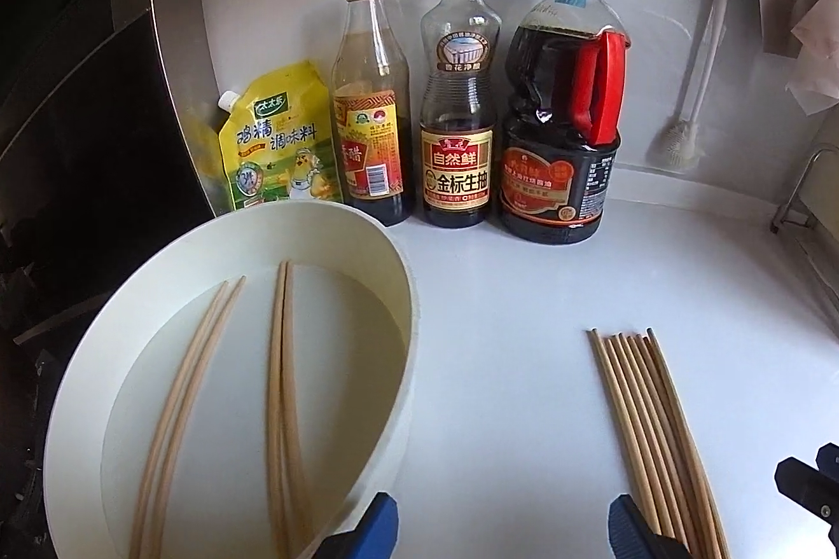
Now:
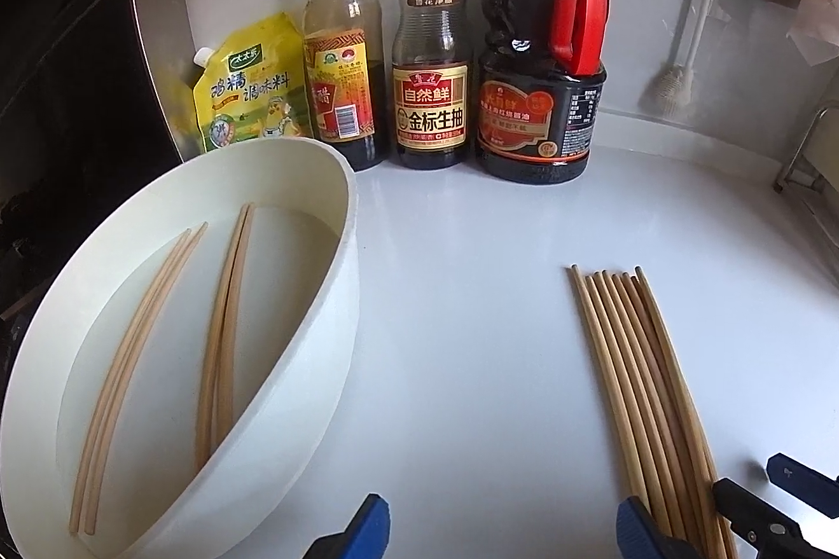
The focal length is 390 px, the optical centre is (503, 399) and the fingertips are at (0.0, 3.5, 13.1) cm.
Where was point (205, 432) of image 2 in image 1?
[278, 495]
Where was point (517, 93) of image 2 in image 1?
[540, 162]
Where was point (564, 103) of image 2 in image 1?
[582, 171]
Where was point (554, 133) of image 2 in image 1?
[573, 198]
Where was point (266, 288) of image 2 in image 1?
[318, 348]
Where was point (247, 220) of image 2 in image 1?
[288, 277]
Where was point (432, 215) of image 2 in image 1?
[458, 272]
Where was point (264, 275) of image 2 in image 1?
[313, 332]
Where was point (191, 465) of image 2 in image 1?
[264, 521]
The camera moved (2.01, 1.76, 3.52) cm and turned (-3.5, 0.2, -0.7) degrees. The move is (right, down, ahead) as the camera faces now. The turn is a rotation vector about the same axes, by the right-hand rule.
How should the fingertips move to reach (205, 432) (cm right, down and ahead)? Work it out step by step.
Same point in image 1: (278, 495)
Lens distortion: too large to triangulate
Depth ~ 14.6 cm
Right of the camera ~ -14.3 cm
Down from the camera ~ 1.6 cm
From the fingertips = (right, down, depth) - fingertips = (-14.3, 1.6, 14.6) - (0.0, 3.5, 13.1) = (-14.3, -1.9, 1.5) cm
Between the fingers? no
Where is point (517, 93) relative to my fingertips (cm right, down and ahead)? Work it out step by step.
Same point in image 1: (540, 162)
Lens distortion: too large to triangulate
Depth ~ 21.6 cm
Right of the camera ~ 1.0 cm
Down from the camera ~ -21.9 cm
From the fingertips = (right, down, depth) - fingertips = (1.0, -21.9, 21.6) - (0.0, 3.5, 13.1) = (1.0, -25.4, 8.5) cm
Between the fingers? no
